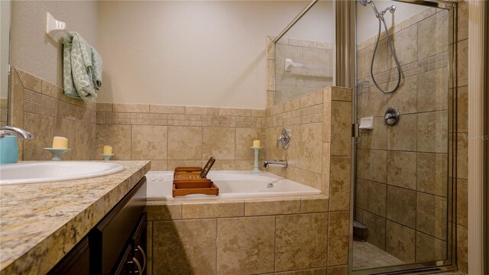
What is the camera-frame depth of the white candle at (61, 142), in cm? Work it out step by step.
Edge pixels: (52, 142), (68, 142)
Actual span across the line of sight ~ 8.1 cm
Apparent span = 68 - 52 = 16 px
Focal length ~ 250 px
Distance = focal length * actual span / apparent span = 250 * 8.1 / 16 = 126.6 cm
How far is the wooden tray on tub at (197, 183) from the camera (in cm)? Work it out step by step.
Edge pixels: (171, 190), (218, 188)
Actual span across the line of sight ~ 27.6 cm
Apparent span = sqrt((218 - 171)**2 + (190 - 188)**2) = 47 px
Distance = focal length * actual span / apparent span = 250 * 27.6 / 47 = 146.8 cm
